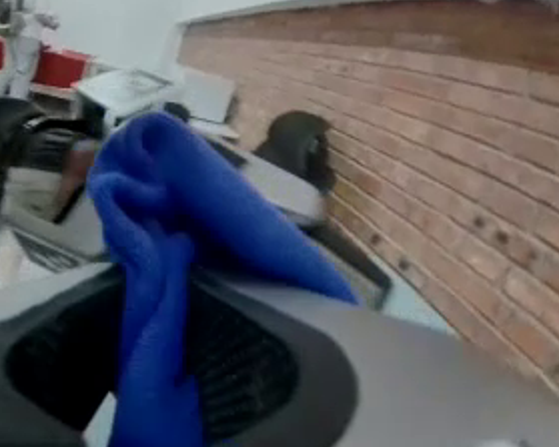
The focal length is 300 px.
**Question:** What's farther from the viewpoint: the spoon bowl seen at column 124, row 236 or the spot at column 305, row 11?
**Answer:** No spoon bowl in view, so I can't say.

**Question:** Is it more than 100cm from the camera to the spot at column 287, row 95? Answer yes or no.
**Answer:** yes

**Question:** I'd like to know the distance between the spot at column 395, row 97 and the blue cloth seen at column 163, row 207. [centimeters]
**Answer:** Estimated: 90.2cm.

